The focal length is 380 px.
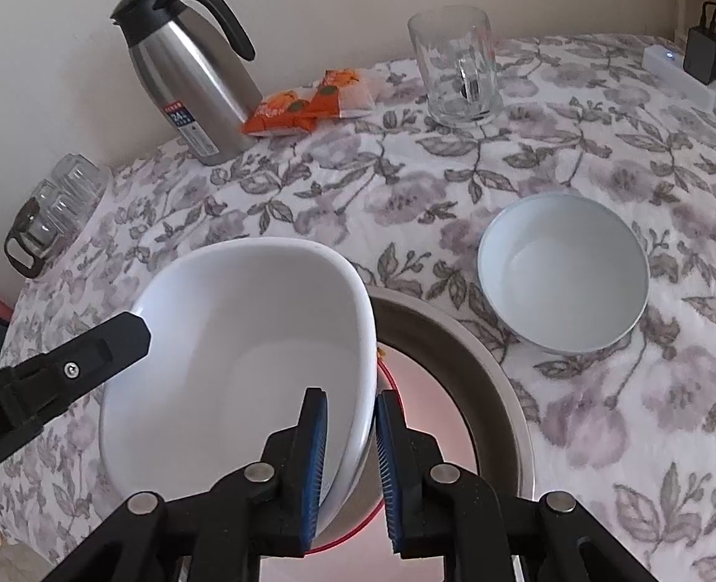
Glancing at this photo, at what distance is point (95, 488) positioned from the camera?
0.969 ft

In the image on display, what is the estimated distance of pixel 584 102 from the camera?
1.100ft

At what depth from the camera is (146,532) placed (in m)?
0.053

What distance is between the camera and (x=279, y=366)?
0.159 m

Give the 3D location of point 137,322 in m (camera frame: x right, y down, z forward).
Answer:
(-0.083, 0.012, 0.128)

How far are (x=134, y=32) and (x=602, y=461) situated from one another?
60.6 cm

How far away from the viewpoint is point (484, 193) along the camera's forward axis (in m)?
0.319

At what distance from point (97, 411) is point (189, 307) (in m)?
0.320

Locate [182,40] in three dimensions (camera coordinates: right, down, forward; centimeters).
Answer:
(-20.7, -30.2, 35.0)

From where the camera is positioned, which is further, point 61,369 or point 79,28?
point 79,28

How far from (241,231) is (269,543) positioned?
0.372m

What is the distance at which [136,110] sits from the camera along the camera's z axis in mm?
557

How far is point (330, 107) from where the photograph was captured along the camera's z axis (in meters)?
0.416

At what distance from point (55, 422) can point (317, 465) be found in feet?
1.616

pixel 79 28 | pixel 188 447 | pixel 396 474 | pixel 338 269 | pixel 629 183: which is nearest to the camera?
pixel 396 474

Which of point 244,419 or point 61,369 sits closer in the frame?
point 61,369

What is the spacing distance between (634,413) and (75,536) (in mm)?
540

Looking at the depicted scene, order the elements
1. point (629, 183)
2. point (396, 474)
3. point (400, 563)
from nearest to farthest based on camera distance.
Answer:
1. point (396, 474)
2. point (400, 563)
3. point (629, 183)

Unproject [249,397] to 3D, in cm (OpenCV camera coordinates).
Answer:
(-4.8, 4.7, 15.9)

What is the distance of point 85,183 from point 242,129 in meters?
0.360

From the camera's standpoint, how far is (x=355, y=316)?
0.112 metres

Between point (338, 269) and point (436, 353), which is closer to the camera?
point (338, 269)

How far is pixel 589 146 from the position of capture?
30.5cm
